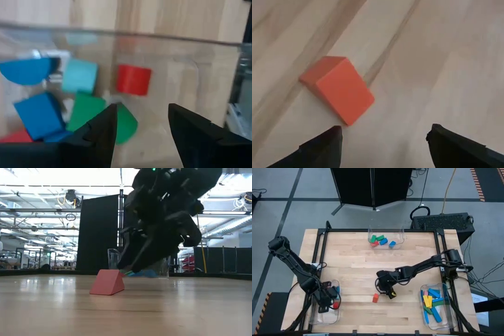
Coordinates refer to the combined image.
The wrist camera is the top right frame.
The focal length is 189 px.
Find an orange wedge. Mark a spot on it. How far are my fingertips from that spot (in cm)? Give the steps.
Where the fingertips would meet: at (386, 133), depth ≈ 10.9 cm
Orange wedge: at (338, 89), depth ≈ 12.8 cm
Ahead = object depth - fingertip depth = 12.8 - 10.9 = 1.9 cm
Right of the fingertips ≈ -3.1 cm
Down from the fingertips ≈ -2.7 cm
Total distance = sqrt(ahead^2 + right^2 + down^2) = sqrt(1.9^2 + (-3.1)^2 + (-2.7)^2) = 4.5 cm
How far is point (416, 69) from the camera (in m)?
0.164
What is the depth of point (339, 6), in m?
0.185
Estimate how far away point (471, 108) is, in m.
0.154
